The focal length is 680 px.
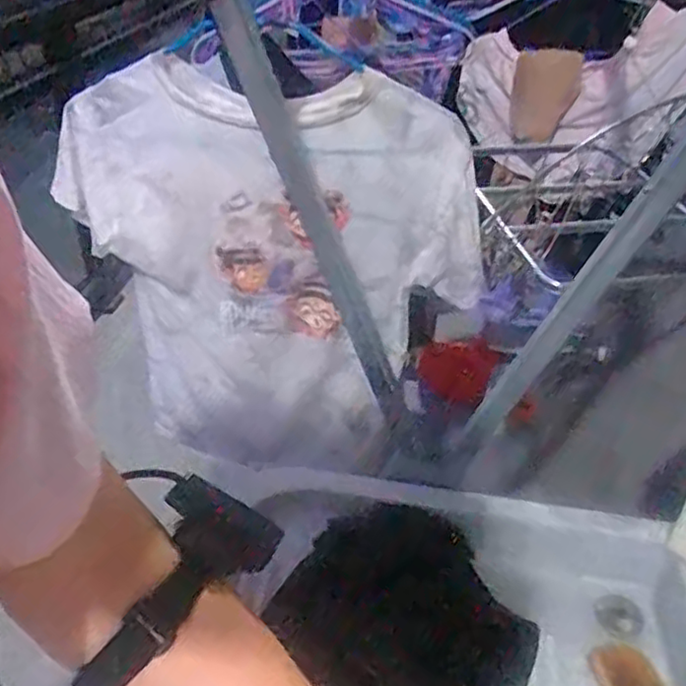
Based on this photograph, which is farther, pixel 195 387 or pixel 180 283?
pixel 195 387

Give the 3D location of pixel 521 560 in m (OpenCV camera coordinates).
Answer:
(0.191, 0.232, 0.722)

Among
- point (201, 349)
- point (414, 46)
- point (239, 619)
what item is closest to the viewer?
point (239, 619)

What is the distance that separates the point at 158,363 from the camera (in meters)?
0.977

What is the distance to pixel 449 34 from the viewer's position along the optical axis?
1.339 meters

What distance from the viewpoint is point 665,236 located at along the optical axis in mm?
1155

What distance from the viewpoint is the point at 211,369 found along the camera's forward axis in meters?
0.945

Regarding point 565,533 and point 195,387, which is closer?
point 565,533

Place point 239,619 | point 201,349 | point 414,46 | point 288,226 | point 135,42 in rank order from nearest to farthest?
point 239,619 < point 135,42 < point 288,226 < point 201,349 < point 414,46

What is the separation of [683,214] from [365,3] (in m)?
1.028

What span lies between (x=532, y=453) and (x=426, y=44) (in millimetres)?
895

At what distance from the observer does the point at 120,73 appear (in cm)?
72.6

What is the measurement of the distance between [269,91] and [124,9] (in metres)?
0.272

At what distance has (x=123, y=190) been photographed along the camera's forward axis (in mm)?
794

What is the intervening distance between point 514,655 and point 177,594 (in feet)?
1.259

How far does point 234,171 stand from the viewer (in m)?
0.773

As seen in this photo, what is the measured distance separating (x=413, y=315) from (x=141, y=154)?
378 mm

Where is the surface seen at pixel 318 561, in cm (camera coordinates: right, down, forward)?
(-2.5, 22.7, 70.2)

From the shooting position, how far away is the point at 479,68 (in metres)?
1.626

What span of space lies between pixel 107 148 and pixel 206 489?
1.695ft

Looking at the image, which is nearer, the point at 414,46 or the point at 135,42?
the point at 135,42

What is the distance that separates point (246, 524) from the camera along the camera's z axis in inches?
15.54

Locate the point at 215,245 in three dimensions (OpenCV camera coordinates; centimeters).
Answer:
(-15.7, -11.9, 83.2)
